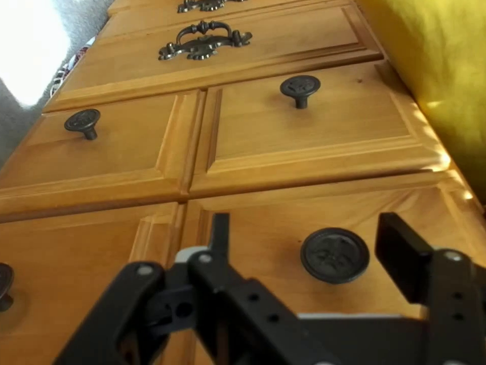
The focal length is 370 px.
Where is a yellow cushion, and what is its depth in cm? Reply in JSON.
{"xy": [474, 92], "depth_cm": 26.8}
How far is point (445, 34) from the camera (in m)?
0.249
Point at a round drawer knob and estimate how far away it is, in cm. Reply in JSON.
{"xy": [335, 256], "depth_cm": 18.0}
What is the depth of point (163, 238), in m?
0.230
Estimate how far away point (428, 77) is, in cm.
27.2
